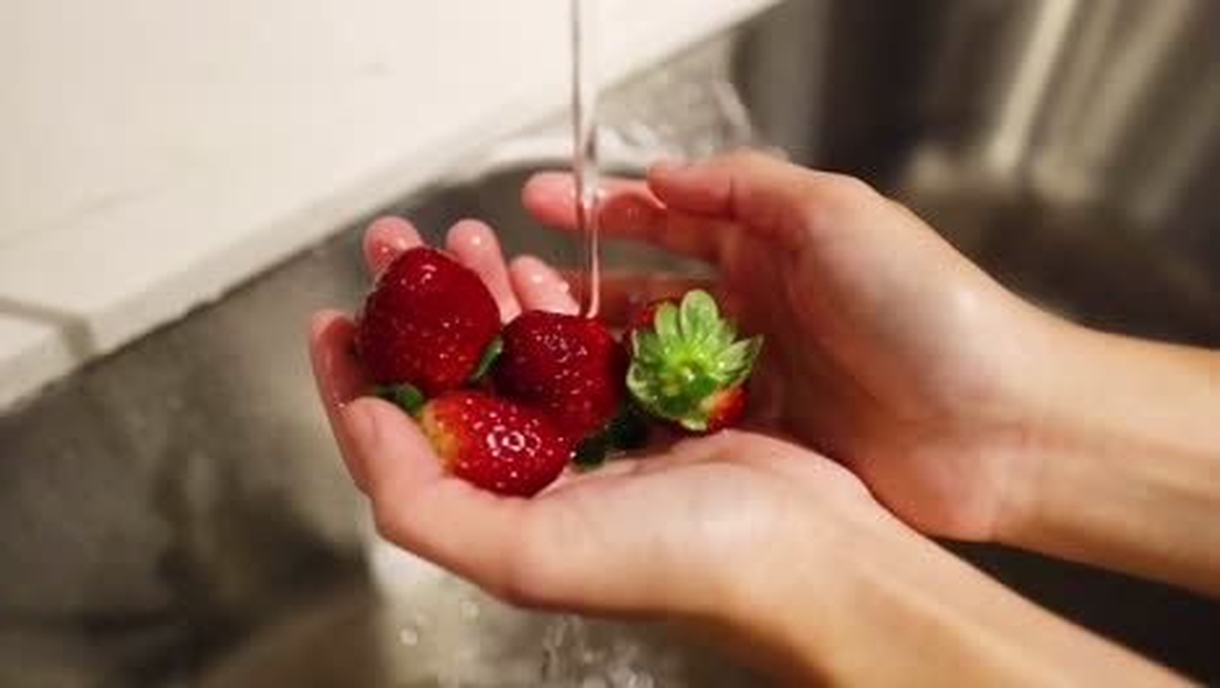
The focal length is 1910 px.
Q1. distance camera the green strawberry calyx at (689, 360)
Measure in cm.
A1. 50

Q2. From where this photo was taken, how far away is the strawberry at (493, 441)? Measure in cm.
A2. 49

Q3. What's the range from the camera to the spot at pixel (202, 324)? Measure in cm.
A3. 57

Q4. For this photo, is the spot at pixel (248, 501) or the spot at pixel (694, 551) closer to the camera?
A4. spot at pixel (694, 551)

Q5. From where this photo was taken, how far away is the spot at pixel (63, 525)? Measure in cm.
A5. 58

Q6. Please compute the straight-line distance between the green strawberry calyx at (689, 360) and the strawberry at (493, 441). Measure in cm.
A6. 6

